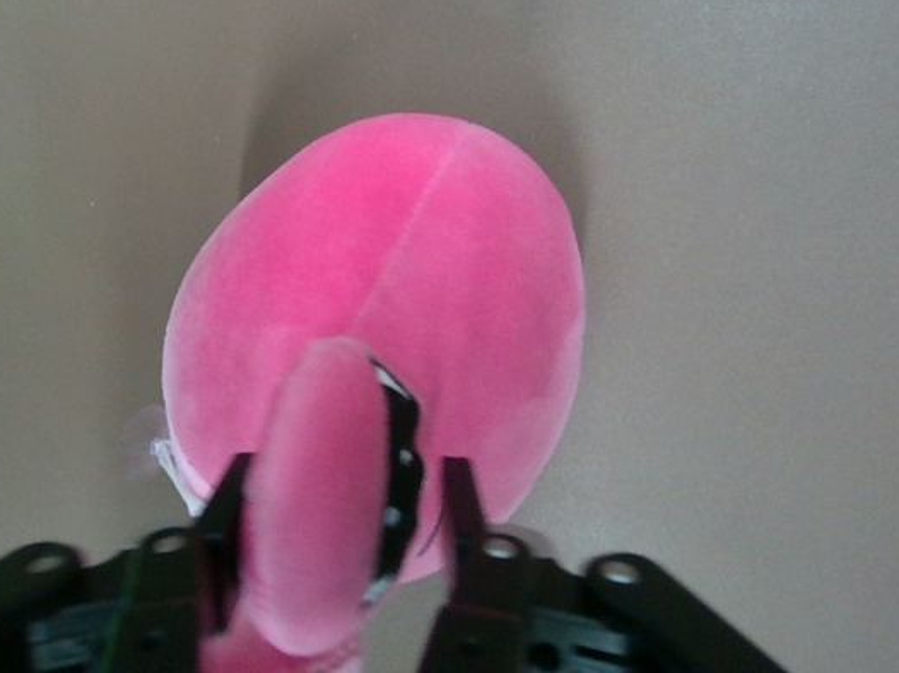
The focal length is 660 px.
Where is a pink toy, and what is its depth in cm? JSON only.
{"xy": [404, 258], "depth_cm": 18.1}
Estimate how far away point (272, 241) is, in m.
0.187
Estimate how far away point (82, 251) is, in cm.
34.4
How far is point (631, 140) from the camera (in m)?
0.248
